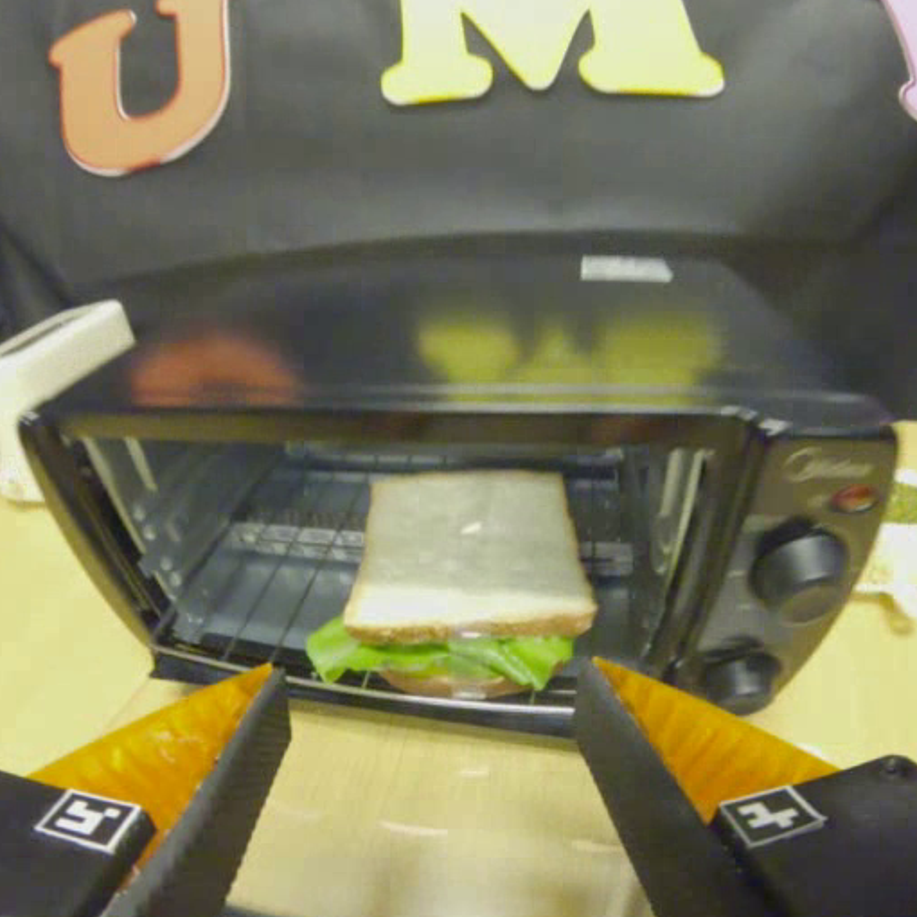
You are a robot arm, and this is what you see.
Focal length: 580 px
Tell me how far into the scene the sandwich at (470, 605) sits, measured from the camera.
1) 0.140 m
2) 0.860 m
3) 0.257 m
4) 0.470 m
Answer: 3)
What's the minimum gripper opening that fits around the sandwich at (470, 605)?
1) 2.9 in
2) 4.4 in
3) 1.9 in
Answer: 2)
